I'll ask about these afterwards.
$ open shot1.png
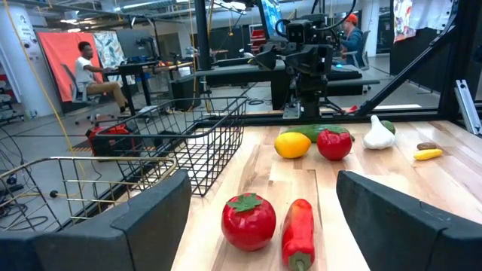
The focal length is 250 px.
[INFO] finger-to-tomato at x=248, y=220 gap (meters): 0.188
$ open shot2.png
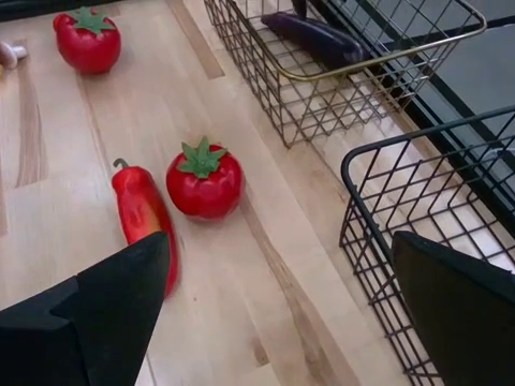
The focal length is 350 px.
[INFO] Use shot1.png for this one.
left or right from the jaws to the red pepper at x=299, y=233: right
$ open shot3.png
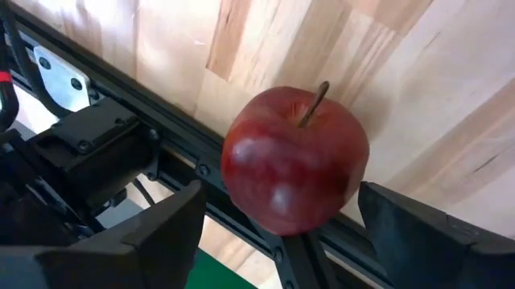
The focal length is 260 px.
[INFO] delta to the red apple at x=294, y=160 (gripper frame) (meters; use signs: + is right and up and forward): 0.004, 0.014, 0.001
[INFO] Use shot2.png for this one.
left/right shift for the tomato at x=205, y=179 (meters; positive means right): -0.053
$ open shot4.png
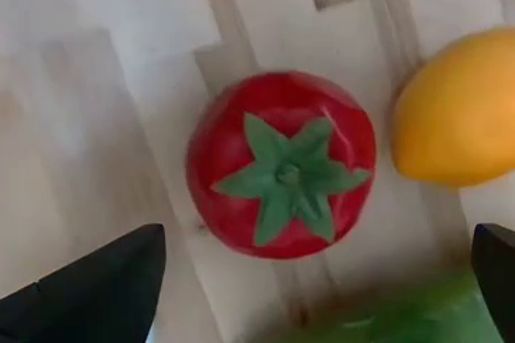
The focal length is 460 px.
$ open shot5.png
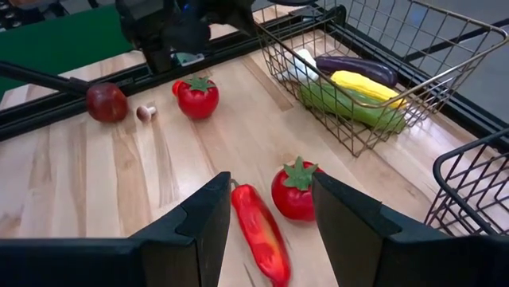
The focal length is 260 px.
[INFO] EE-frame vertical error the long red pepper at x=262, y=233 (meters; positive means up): -0.134
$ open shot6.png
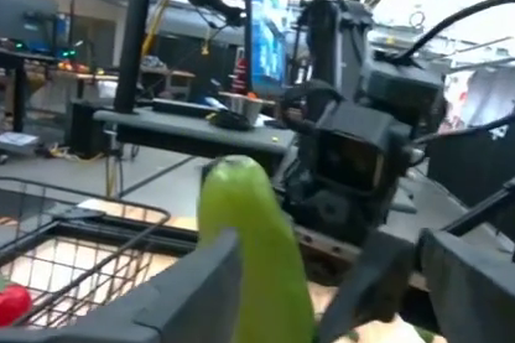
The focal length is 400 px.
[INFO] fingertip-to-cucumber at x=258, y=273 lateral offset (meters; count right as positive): -0.026
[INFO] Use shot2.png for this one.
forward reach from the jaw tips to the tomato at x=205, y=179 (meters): 0.176
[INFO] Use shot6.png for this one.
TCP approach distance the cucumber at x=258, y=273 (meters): 0.042
